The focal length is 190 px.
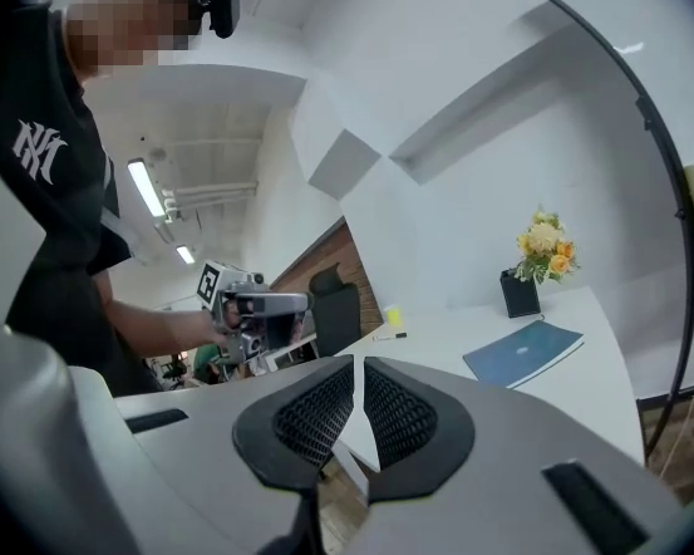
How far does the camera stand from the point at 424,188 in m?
0.796

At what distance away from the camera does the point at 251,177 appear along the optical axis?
247.6 centimetres

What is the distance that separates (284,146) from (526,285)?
78.55 inches

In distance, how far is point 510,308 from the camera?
1.355ft

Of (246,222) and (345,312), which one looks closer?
(345,312)

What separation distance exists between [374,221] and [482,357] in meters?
0.727

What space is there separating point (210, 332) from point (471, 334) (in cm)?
59.0

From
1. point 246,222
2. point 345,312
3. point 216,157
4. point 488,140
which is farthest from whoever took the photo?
point 246,222

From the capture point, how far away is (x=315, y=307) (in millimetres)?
1336

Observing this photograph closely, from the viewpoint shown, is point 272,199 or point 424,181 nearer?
point 424,181

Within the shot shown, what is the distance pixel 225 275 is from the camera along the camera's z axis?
24.7 centimetres

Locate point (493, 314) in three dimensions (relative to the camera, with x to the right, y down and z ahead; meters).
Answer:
(0.447, 0.121, 0.482)

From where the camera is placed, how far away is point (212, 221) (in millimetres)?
3179

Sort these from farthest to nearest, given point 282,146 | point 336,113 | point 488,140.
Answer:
1. point 282,146
2. point 336,113
3. point 488,140

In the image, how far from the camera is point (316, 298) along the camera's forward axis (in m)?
1.324

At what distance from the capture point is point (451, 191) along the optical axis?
0.705m

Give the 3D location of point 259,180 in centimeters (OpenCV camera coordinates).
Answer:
(-120.4, -129.0, 224.7)

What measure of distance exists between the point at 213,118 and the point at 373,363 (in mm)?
2532

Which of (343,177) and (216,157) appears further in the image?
(216,157)

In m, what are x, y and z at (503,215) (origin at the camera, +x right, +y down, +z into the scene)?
(0.606, -0.233, 0.569)

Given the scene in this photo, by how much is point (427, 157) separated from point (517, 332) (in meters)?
0.793

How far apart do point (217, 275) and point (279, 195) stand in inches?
74.76

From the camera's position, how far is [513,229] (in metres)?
0.553
